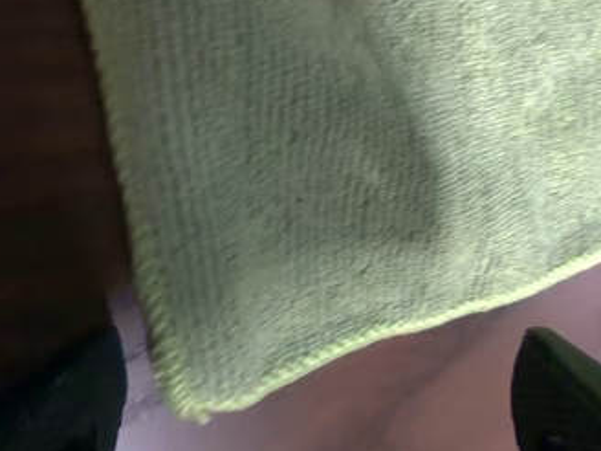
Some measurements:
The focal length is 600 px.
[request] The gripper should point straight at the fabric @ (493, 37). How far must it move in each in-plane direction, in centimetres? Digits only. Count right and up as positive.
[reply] [+4.0, +3.7]
